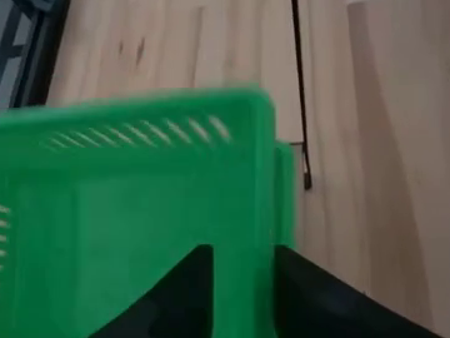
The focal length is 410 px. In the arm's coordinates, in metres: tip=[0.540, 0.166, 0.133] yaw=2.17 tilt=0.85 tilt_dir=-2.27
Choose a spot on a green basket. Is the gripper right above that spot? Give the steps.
Green basket: pixel (51, 203)
Where the gripper would land: (301, 333)
Offset right in the image ≈ -0.089 m
Offset up in the image ≈ 0.043 m
Image right, in the arm's axes = (cos(yaw), sin(yaw)) = (cos(2.17), sin(2.17)) = (-0.564, 0.826)
Image up, in the arm's axes = (-sin(yaw), cos(yaw)) = (-0.826, -0.564)
Move = offset right × image right + offset up × image up = -0.089 × (-0.564, 0.826) + 0.043 × (-0.826, -0.564) = (0.015, -0.098) m
New position = tip + move = (0.540, 0.166) + (0.015, -0.098) = (0.555, 0.068) m
Distance to move = √(0.015² + (-0.098)²) = 0.099 m
Lined up (within 0.02 m)? 0.099 ≥ 0.02, so no
